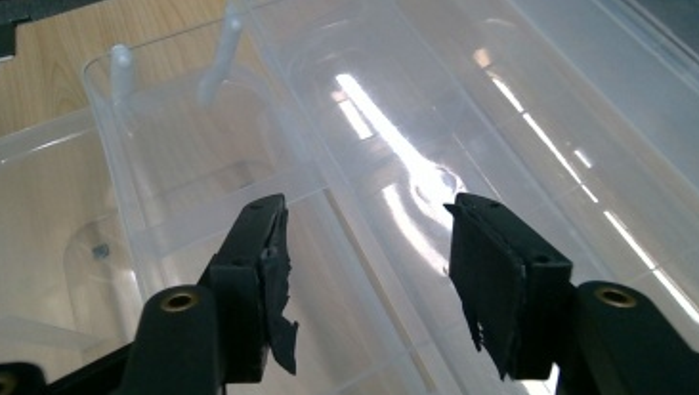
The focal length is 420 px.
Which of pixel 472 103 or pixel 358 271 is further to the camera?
pixel 472 103

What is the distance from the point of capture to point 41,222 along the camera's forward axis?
0.32 meters

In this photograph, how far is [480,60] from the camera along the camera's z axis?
40.2 centimetres

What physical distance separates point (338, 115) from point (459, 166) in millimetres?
113

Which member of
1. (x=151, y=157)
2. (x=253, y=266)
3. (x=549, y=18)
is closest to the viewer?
(x=253, y=266)

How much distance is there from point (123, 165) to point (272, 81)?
0.15 m

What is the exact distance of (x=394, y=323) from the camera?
0.29m

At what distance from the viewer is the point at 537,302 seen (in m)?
0.07

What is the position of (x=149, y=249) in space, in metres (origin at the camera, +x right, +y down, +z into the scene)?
(-0.152, 0.039, 0.309)

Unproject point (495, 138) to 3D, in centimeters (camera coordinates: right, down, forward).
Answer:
(12.6, -5.1, 36.3)

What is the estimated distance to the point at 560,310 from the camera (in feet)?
0.23

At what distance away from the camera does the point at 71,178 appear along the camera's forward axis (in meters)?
0.33

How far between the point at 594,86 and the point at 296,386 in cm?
36.7

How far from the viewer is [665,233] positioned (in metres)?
0.33

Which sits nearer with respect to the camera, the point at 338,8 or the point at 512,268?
the point at 512,268

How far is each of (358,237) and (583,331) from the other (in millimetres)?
257

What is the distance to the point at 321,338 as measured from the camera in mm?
285

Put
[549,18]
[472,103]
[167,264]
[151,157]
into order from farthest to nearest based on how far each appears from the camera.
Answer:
[549,18], [472,103], [151,157], [167,264]

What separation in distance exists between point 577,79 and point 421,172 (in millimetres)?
186

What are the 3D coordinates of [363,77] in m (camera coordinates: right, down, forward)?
(0.013, -0.113, 0.390)

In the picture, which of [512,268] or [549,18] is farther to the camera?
[549,18]

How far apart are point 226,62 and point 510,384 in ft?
1.18

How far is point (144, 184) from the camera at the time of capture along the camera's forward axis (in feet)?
1.09
